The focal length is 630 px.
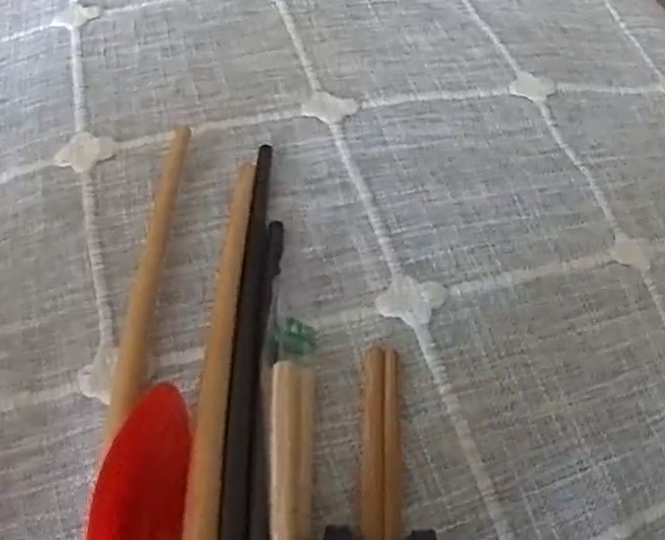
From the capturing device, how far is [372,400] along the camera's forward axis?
0.133 metres

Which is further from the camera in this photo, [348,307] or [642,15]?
[642,15]

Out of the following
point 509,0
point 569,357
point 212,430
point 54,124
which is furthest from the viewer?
point 509,0

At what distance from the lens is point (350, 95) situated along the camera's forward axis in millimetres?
188

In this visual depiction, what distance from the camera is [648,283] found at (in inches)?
6.40

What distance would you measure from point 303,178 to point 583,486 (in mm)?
106

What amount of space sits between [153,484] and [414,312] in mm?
72

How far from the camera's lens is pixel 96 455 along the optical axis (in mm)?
122

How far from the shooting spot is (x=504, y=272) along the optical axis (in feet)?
0.521

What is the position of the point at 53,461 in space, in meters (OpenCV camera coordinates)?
(-0.061, 0.038, 0.120)

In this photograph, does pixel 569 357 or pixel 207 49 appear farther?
pixel 207 49

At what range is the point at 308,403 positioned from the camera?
0.130 metres

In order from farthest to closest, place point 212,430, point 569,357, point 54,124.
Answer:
1. point 54,124
2. point 569,357
3. point 212,430

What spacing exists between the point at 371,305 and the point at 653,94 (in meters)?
0.153

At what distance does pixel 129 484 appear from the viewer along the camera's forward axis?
4.28 inches

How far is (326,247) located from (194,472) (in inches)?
2.58

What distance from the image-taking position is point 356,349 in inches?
5.59

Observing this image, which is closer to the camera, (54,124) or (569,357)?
(569,357)

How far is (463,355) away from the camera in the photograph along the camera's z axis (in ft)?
0.472

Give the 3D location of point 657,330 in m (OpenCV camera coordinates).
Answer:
(0.089, 0.014, 0.154)

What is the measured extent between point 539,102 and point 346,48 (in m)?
0.066

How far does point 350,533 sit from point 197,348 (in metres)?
0.055

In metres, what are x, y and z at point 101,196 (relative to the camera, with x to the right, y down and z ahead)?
(-0.061, -0.021, 0.158)
